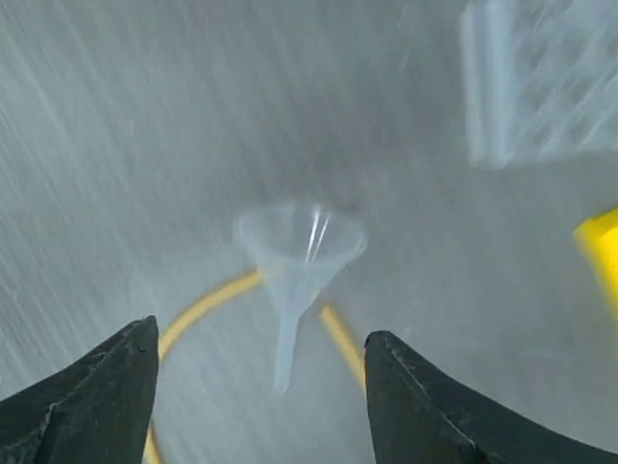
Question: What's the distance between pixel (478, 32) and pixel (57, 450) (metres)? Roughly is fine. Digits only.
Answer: 0.28

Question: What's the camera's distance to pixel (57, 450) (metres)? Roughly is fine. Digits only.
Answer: 0.08

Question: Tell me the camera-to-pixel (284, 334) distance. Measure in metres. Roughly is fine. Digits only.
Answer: 0.33

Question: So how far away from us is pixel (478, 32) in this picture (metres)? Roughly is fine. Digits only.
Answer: 0.30

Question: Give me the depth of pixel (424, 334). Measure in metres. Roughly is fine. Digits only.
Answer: 0.34

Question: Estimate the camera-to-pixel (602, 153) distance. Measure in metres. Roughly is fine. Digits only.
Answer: 0.33

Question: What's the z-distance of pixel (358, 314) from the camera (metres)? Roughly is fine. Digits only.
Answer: 0.33

